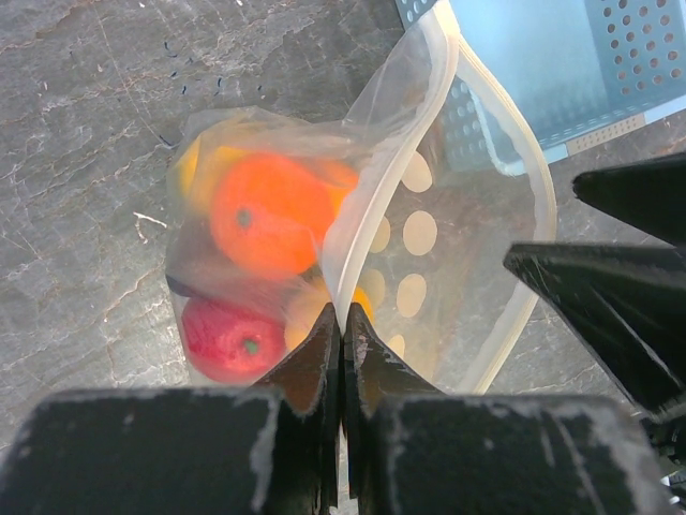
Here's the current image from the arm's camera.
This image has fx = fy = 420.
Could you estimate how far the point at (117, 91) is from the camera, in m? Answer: 0.314
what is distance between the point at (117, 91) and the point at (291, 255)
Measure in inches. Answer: 7.9
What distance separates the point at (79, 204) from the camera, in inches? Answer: 12.4
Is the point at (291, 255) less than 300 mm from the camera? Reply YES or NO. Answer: YES.
